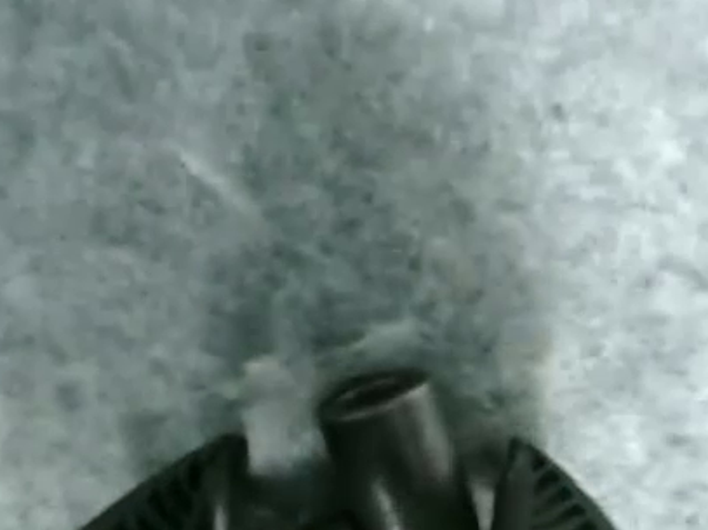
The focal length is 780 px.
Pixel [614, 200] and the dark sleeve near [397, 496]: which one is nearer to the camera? The dark sleeve near [397, 496].
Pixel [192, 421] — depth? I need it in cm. 11.6 centimetres.
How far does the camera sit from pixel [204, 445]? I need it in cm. 11.5 centimetres.
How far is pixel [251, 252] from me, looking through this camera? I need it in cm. 11.7 centimetres.
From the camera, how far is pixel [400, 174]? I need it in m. 0.121 metres.
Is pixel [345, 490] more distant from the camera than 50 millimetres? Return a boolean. True
